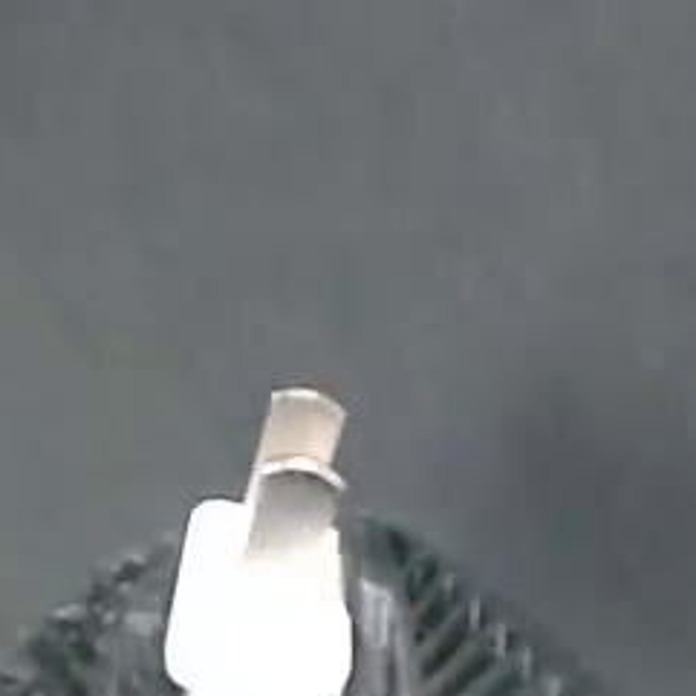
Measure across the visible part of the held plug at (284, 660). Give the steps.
Real span ≈ 1.6 cm
Edge pixels: (165, 657), (350, 662)
Span in pixels = sqrt((350 - 165)^2 + (662 - 657)^2) = 185 px
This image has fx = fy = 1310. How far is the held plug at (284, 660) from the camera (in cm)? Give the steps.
Distance = focal length * real span / span in pixels = 1310 * 1.6 / 185 = 11.3 cm
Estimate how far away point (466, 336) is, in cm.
19.9
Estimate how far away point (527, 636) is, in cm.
11.0
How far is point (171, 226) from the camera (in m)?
0.187
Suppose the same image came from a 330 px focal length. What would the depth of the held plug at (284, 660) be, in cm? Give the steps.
Distance = focal length * real span / span in pixels = 330 * 1.6 / 185 = 2.9 cm
